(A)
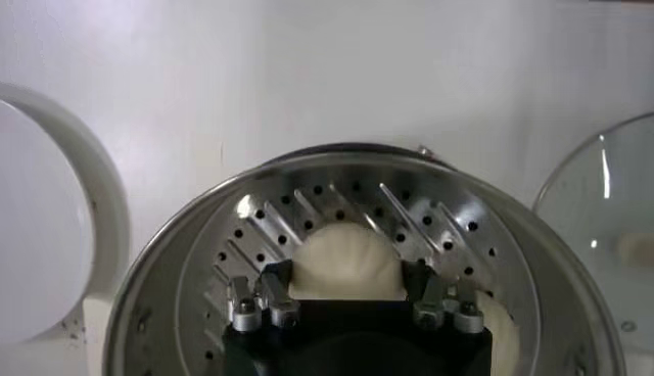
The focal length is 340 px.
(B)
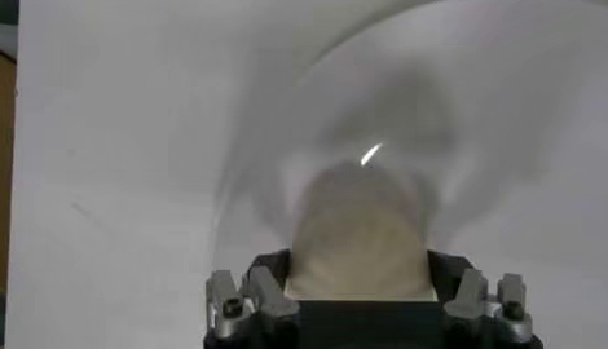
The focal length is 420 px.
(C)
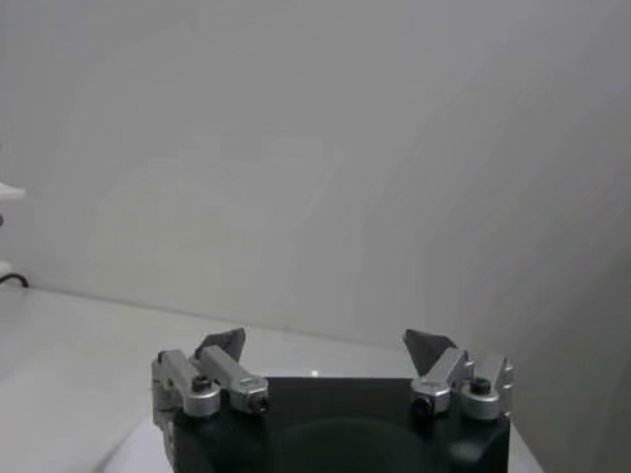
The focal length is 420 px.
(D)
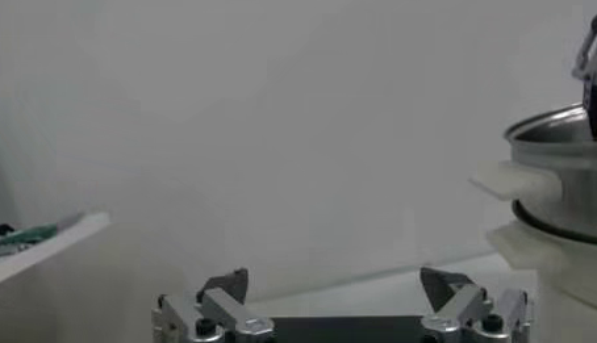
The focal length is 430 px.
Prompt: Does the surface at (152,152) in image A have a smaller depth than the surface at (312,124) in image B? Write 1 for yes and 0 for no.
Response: 0

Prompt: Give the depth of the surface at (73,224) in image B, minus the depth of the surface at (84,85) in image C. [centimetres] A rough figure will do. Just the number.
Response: -30

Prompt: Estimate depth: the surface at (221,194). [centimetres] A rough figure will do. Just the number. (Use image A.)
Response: 18

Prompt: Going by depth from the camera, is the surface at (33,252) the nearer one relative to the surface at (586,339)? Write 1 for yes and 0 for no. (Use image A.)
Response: 0

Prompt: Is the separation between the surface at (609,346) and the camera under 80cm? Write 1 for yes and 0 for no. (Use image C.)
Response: 1

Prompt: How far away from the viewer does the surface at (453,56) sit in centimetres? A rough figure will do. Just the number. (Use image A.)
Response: 36

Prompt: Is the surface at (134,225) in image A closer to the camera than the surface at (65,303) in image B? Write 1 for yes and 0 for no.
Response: 0

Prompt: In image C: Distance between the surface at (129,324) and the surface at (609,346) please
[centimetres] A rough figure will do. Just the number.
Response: 66

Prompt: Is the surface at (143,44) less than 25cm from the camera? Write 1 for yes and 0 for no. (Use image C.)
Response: 0

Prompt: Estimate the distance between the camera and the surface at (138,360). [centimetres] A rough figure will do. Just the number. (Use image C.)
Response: 47

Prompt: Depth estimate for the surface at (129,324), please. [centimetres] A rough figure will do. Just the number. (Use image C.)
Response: 56

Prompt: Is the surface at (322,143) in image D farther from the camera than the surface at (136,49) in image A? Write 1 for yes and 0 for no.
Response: 1

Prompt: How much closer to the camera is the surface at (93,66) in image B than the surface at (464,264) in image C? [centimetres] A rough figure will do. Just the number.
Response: 32

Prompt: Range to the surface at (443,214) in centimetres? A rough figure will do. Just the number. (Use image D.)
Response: 68

